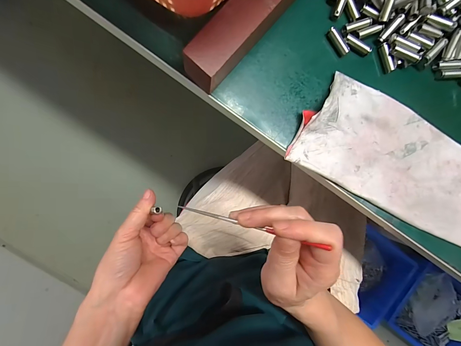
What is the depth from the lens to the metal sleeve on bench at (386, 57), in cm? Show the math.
Opposite edges: (381, 43), (390, 72)
Actual size across the line of sight: about 2.6 cm
Apparent size = sqrt((390 - 381)^2 + (72 - 43)^2) = 30 px
Focal length: about 240 px
Depth = focal length * actual size / apparent size = 240 * 2.6 / 30 = 20.8 cm
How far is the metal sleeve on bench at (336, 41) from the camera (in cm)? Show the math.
Opposite edges: (329, 29), (346, 54)
Actual size across the line of sight: about 2.5 cm
Apparent size = sqrt((346 - 329)^2 + (54 - 29)^2) = 30 px
Depth = focal length * actual size / apparent size = 240 * 2.5 / 30 = 20.0 cm
